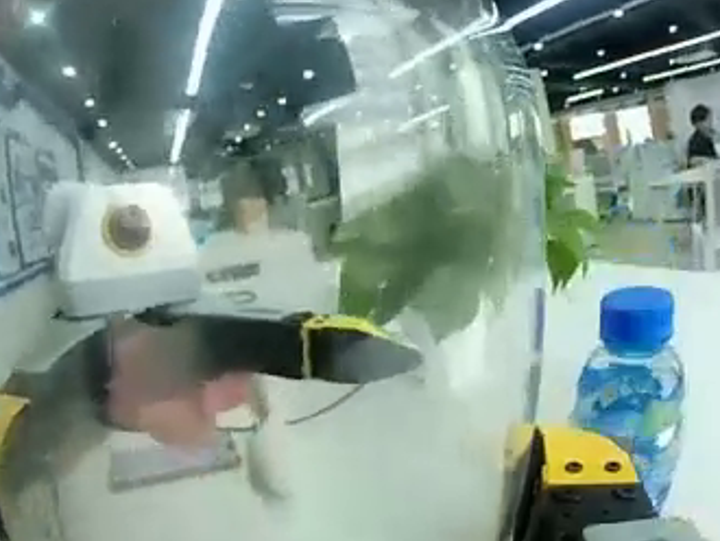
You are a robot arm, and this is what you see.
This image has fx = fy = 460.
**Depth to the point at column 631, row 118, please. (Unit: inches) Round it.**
about 186 inches

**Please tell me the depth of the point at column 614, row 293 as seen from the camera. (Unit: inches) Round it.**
about 9 inches

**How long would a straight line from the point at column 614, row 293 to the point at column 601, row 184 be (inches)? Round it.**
about 219 inches

